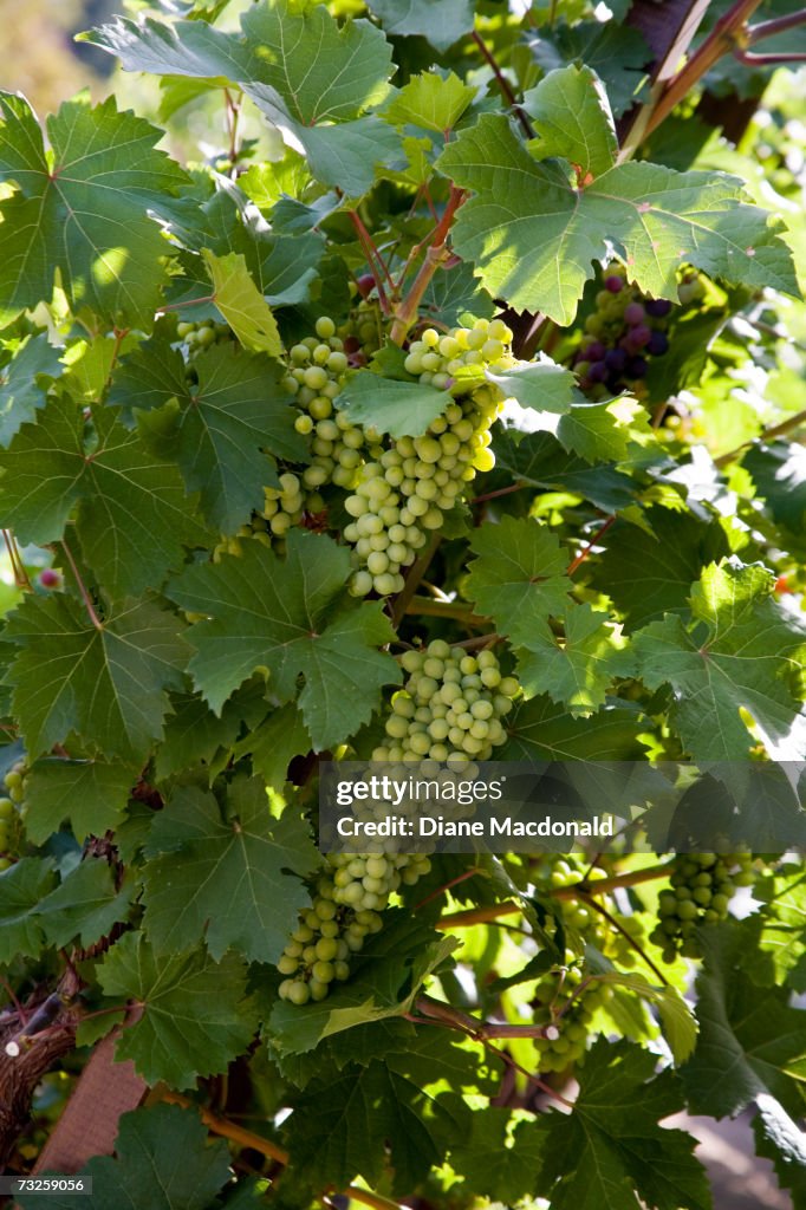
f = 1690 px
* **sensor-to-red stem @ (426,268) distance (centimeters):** 88.6
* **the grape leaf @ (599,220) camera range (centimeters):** 86.2
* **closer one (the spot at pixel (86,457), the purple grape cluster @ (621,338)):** spot at pixel (86,457)
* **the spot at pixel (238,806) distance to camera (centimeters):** 92.5
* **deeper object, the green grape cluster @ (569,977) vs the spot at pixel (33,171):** green grape cluster @ (569,977)
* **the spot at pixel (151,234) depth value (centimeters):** 86.5
